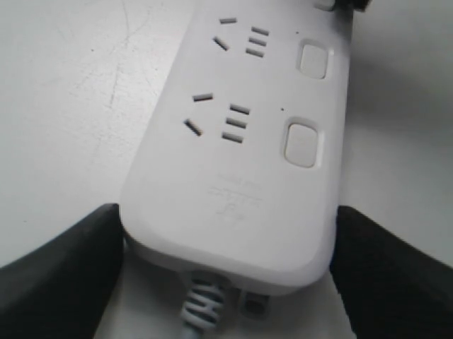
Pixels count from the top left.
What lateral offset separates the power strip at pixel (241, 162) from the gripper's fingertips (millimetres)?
right: 3 millimeters
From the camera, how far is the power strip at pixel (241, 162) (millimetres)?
113 millimeters
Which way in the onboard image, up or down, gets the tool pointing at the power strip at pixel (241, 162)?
up
